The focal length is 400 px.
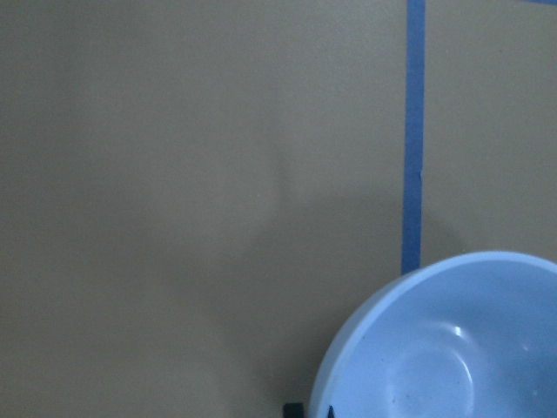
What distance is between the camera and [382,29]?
204 mm

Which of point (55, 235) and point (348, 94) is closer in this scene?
point (55, 235)

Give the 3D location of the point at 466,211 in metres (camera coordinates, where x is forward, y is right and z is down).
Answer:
(0.207, 0.096, 0.000)

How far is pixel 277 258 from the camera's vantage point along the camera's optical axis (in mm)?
193

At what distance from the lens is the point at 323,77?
19.9 centimetres

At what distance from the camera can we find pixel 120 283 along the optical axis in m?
0.183

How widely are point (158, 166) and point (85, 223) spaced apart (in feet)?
0.134

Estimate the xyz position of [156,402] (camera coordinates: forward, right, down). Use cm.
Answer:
(18.3, -5.6, 8.7)

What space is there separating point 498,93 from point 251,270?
0.157 meters

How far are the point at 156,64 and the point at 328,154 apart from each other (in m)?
0.091

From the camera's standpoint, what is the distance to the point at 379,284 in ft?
0.653

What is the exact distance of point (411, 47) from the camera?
0.674ft

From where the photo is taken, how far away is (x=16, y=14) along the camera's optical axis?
0.590 feet

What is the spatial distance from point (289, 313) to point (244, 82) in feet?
0.369

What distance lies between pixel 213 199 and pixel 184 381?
85 mm

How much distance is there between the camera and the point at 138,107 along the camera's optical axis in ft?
0.610

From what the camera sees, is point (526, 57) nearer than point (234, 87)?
No

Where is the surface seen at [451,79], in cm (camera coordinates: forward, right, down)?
(20.8, 8.9, -6.8)

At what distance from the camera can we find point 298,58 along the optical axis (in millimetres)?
197

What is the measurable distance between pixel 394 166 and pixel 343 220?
0.125 feet
